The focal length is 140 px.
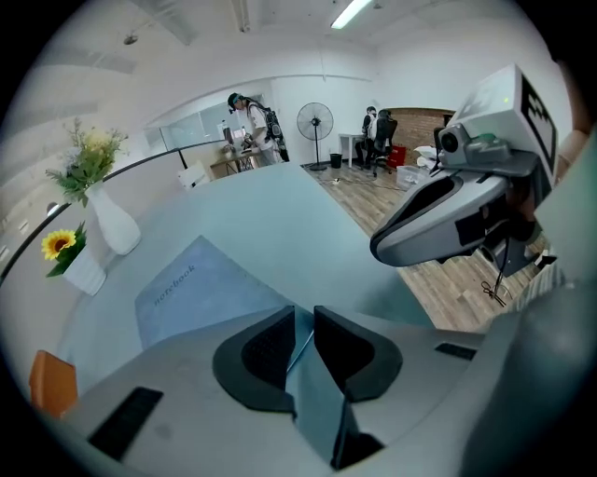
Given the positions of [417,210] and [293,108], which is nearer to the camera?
[417,210]

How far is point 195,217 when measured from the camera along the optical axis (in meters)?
0.297

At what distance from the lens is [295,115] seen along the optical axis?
2480 millimetres

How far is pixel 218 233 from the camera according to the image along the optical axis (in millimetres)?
228

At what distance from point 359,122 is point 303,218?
392.7cm

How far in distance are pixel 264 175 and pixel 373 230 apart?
119.5 centimetres

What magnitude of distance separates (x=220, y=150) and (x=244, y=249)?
2.222 m

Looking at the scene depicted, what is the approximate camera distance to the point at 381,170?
2697mm

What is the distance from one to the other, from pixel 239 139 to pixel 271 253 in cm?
362.3

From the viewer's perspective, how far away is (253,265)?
0.165 m

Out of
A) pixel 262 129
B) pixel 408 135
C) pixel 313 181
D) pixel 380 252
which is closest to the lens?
pixel 380 252

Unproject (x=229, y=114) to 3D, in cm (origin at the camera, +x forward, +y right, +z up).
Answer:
(231.5, -157.0, 274.2)

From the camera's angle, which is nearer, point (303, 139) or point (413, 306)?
point (413, 306)

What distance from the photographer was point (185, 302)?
114 mm

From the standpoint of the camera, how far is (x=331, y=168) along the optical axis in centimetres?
306.0

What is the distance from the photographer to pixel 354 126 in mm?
2720

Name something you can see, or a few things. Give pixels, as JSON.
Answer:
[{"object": "book", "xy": [201, 289]}, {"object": "white vase", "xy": [113, 223]}]

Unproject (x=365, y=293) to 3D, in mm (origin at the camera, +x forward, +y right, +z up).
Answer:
(123, 61, -54)
